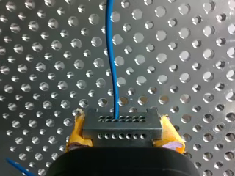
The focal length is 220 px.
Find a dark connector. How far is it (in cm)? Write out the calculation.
Position in the image: (120, 127)
Endpoints: (83, 127), (161, 127)
Size in pixels = 161 - 83 = 78 px
Physical size ~ 4.0 cm
Depth = focal length * physical size / size in pixels = 220 * 4.0 / 78 = 11.3 cm
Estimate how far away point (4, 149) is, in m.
0.255
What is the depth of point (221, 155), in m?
0.219
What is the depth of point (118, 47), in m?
0.207
